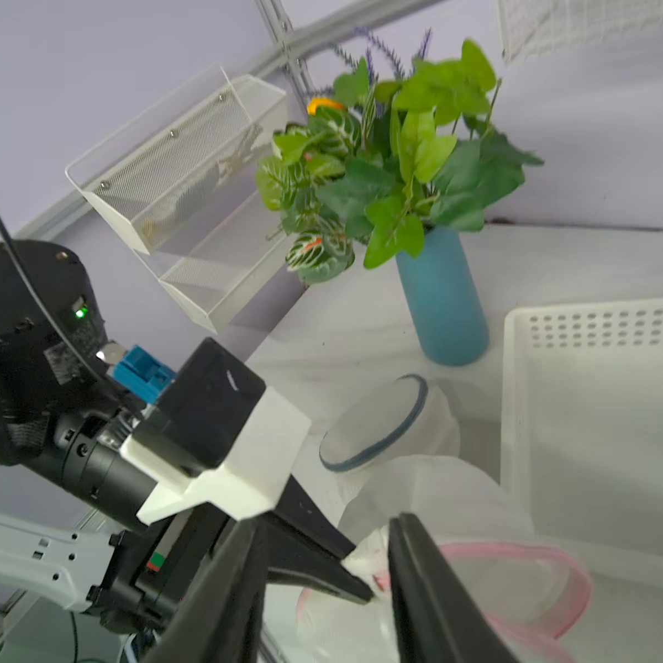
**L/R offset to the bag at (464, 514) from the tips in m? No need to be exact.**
right 0.07

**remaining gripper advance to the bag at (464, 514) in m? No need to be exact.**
0.07

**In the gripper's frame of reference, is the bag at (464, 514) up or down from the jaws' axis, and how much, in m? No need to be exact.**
down 0.08

